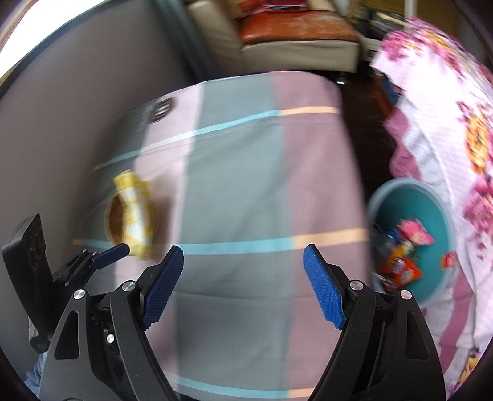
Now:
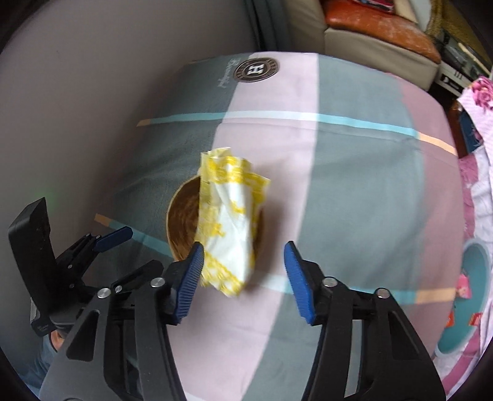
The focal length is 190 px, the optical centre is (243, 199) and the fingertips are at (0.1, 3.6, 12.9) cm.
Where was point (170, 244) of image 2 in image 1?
[109, 239]
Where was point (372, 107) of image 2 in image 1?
[239, 107]
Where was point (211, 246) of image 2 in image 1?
[129, 231]
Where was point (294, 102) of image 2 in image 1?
[181, 127]
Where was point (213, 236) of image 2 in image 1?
[129, 225]
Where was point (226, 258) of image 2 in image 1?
[136, 235]
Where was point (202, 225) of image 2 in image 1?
[124, 221]
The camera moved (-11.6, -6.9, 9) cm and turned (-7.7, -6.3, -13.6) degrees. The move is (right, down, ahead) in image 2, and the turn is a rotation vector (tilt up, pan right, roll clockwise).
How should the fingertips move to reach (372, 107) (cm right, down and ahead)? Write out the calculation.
Same point in image 1: (239, 107)
Lens distortion: too large to triangulate
Depth by eye ≈ 20.1 cm
Right of the camera ≈ 18.6 cm
Down from the camera ≈ -13.1 cm
Offset = (right, down, depth) - fingertips = (18.6, -13.1, 20.1) - (0.1, 3.6, 12.9) = (18.5, -16.7, 7.2) cm
Would closing now pinch that exact spot? no
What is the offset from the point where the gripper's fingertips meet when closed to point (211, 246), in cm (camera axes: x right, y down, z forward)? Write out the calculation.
Same point in image 1: (129, 231)
Lens distortion: large, but it mostly cancels out here
Without the rotation = (129, 231) rotated by (7.7, 6.3, 13.6) degrees = (155, 181)
Parallax in y = 181 - 246 = -65 px
Pixels from centre = 181 - 199 = -18 px
Depth = (focal length × move down - pixels from centre × move ahead) / parallax = (190 × (-6.9) - (-18) × 9) / (-65) = (-1311 - (-162)) / (-65) = -1149 / (-65) = 17.7 cm
Right of the camera ≈ -3.1 cm
Down from the camera ≈ 4.6 cm
Offset = (right, down, depth) - fingertips = (-3.1, 4.6, 17.7) - (0.1, 3.6, 12.9) = (-3.2, 1.0, 4.8) cm
Would closing now pinch that exact spot? no
